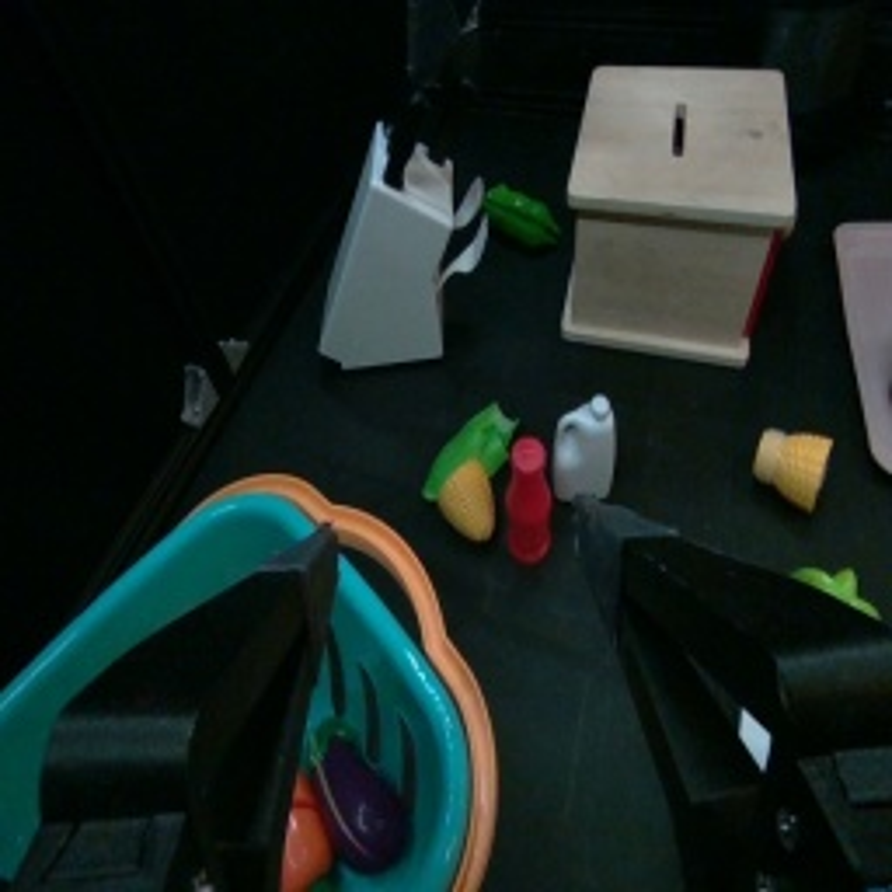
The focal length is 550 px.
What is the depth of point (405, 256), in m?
0.367
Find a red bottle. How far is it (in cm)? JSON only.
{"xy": [527, 496], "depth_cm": 29.6}
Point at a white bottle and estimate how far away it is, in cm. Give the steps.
Position in the image: (583, 458)
Edges: (555, 447), (614, 447)
Apparent size = 614 - 555 = 59 px
True size ~ 3.5 cm
Depth = focal length * true size / apparent size = 550 * 3.5 / 59 = 32.6 cm
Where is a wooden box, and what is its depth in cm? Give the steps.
Position in the image: (684, 189)
Edges: (575, 209), (790, 219)
Apparent size = sqrt((790 - 575)**2 + (219 - 209)**2) = 215 px
True size ~ 13.0 cm
Depth = focal length * true size / apparent size = 550 * 13.0 / 215 = 33.3 cm
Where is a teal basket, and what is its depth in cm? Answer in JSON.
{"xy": [374, 677], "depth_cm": 21.7}
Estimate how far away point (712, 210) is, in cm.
33.7
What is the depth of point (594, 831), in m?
0.257
